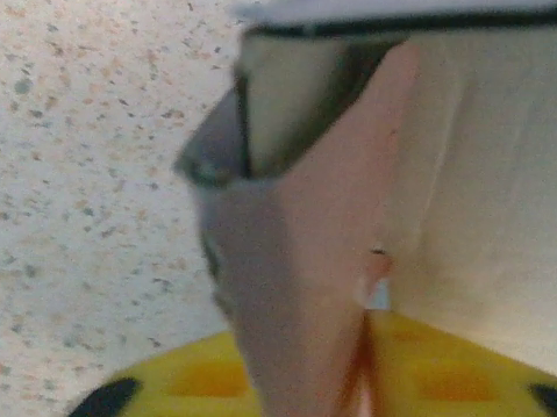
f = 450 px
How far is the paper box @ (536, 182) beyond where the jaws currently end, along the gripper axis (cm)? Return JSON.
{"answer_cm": 4.8}
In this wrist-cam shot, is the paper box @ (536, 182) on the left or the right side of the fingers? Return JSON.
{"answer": "right"}
